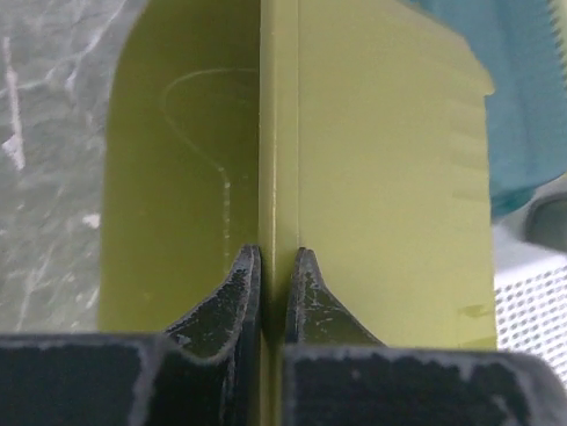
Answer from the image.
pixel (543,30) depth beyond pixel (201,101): 9.6 in
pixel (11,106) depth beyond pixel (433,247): 6.1 in
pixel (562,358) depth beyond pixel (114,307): 6.3 in
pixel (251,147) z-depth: 13.1 in
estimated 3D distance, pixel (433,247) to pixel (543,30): 20.5 in
